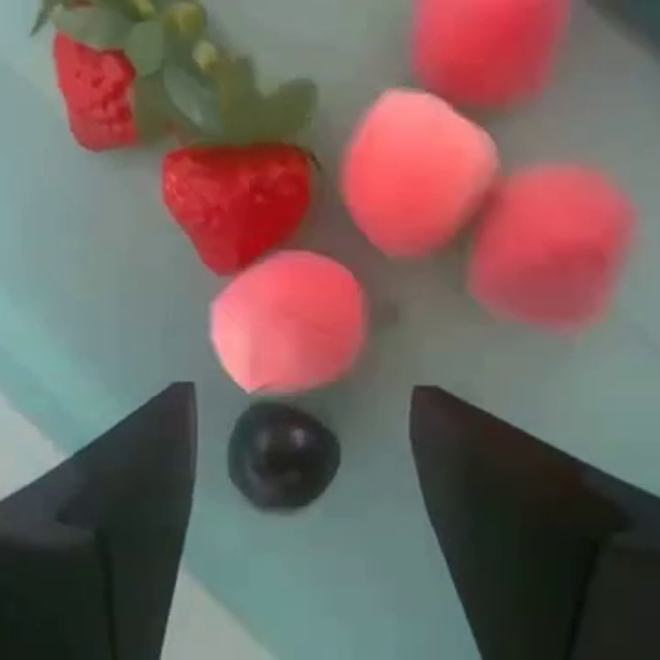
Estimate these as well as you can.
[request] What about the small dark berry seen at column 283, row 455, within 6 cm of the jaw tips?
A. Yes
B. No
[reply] A.
